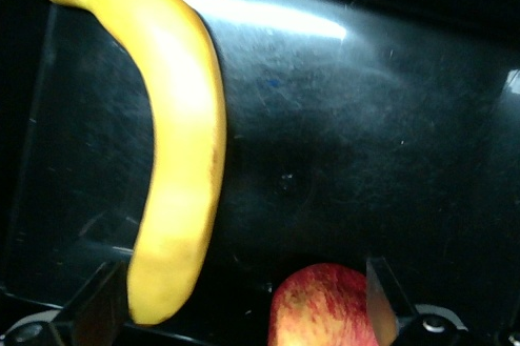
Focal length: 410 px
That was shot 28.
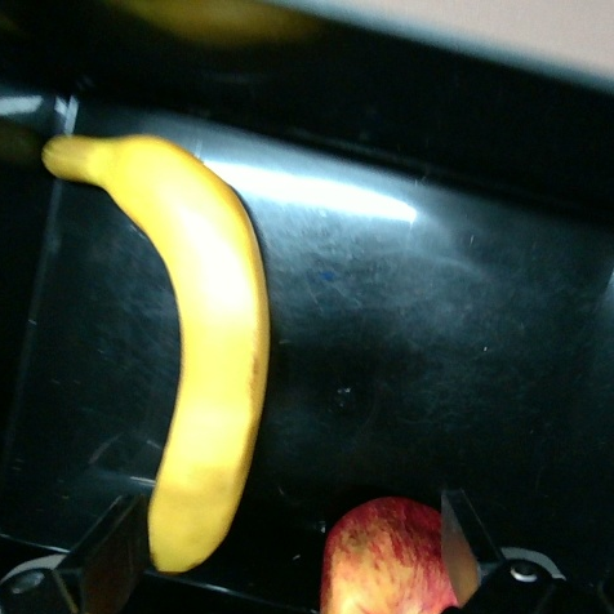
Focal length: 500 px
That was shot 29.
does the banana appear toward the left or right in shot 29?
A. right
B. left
B.
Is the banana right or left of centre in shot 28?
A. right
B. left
B.
